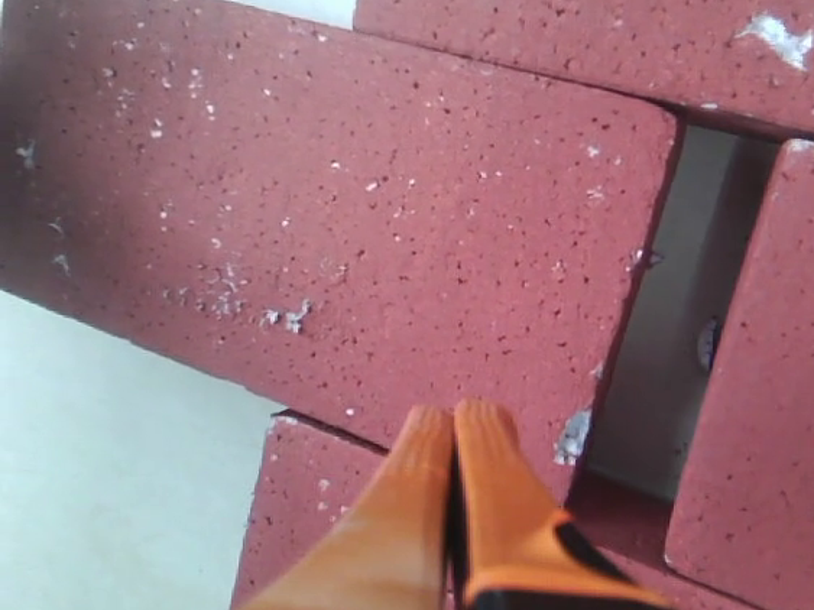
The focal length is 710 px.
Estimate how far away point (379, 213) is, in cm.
21.6
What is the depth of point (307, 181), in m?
0.224
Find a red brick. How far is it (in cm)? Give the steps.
Position in the image: (457, 210)
Opposite edges: (251, 387), (352, 34)
Apparent size = √((352 - 251)² + (387 - 34)²) = 367 px
Actual size ≈ 11.7 cm
Distance from the camera = focal length · actual size / apparent size = 710 · 11.7 / 367 = 22.6 cm
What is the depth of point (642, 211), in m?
0.191
